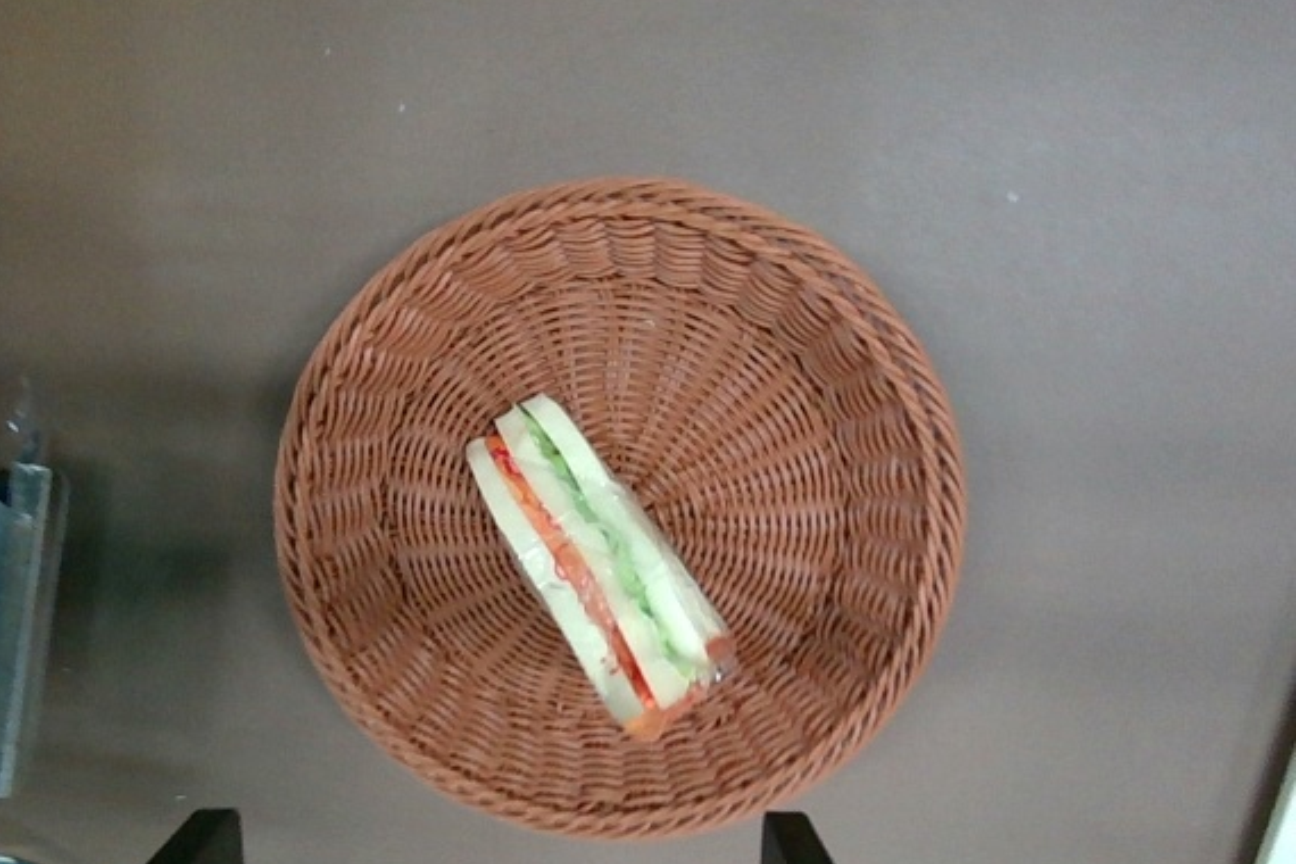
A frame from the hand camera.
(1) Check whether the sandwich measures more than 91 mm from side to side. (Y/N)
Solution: N
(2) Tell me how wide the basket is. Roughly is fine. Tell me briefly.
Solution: Just about 290 mm.
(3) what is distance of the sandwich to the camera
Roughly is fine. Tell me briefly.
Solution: 340 mm.
